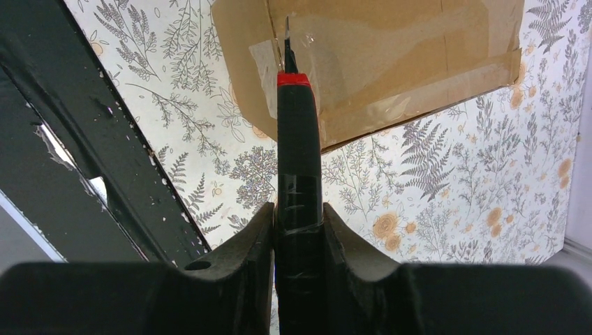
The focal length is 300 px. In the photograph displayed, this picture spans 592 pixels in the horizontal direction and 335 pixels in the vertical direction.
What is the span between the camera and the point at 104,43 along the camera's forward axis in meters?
0.258

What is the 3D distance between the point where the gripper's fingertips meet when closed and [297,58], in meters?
0.082

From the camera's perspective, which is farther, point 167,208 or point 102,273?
point 167,208

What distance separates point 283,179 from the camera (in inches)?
4.32

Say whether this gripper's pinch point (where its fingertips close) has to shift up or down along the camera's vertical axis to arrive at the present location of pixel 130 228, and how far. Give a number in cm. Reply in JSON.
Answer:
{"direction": "down", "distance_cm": 4.3}

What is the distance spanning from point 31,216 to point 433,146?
1.601 ft

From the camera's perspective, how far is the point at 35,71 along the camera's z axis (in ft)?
0.806

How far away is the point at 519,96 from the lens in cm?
49.1

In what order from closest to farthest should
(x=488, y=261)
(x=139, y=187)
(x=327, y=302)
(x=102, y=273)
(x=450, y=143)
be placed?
(x=102, y=273) → (x=327, y=302) → (x=139, y=187) → (x=450, y=143) → (x=488, y=261)

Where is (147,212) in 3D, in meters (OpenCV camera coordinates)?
(-0.160, 0.044, 0.318)

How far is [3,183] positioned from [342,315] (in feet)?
1.076

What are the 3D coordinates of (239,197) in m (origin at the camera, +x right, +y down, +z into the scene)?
(-0.069, 0.031, 0.355)

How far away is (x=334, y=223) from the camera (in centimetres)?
11.0

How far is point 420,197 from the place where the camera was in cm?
47.8

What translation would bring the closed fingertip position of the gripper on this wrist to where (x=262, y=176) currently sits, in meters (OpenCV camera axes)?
(-0.042, -0.012, 0.208)

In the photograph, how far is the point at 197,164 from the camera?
1.059ft

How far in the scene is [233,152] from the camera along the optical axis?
334 mm

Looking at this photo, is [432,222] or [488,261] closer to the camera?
[432,222]

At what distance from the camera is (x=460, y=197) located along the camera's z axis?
51.6cm

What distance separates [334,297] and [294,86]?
0.249 ft

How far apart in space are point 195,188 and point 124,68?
134 mm

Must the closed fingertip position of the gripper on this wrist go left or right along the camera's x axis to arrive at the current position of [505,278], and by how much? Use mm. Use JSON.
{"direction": "right", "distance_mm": 23}

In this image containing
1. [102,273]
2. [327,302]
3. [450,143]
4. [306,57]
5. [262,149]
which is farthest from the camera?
[450,143]

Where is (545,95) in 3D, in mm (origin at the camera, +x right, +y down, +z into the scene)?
(427, -130, 517)

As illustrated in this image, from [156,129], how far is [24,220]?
14.4cm

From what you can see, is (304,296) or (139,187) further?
(139,187)

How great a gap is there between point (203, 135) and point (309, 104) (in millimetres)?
225
